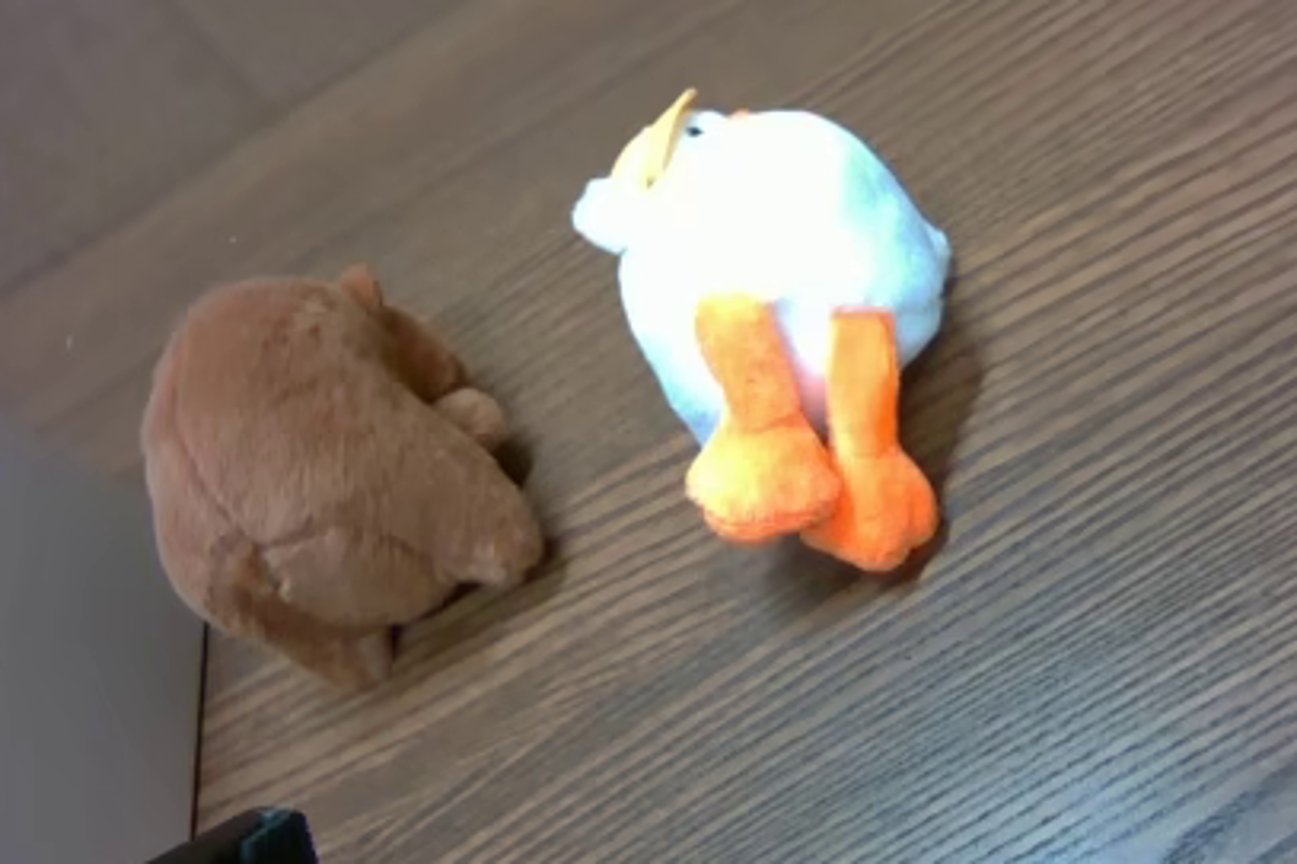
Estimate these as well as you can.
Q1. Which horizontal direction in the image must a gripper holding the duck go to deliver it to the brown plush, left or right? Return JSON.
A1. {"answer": "left"}

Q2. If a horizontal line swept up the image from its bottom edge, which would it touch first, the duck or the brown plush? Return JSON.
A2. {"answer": "the brown plush"}

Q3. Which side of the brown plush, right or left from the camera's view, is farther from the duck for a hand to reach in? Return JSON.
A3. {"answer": "left"}

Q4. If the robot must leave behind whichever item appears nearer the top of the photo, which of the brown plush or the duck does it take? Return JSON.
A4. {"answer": "the brown plush"}

